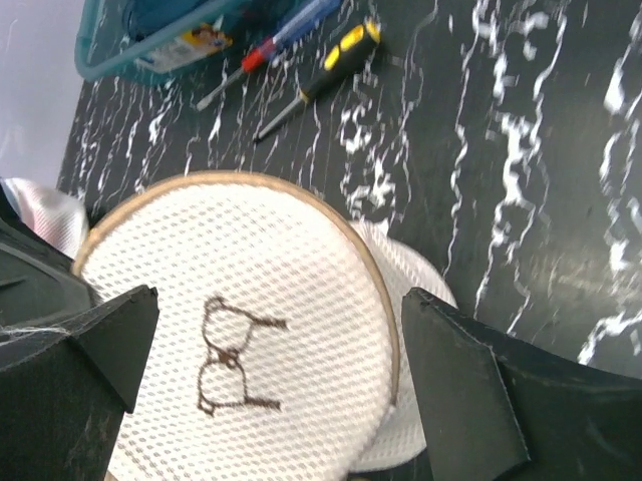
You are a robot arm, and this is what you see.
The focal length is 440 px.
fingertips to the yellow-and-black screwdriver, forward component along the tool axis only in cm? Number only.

28

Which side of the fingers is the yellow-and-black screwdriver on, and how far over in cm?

5 right

